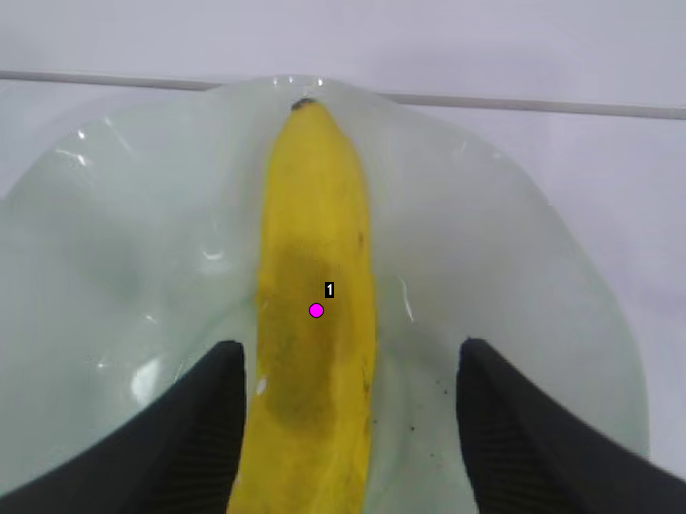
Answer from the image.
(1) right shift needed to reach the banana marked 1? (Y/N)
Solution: N
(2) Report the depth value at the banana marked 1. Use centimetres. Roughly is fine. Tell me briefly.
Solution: Roughly 16 centimetres.
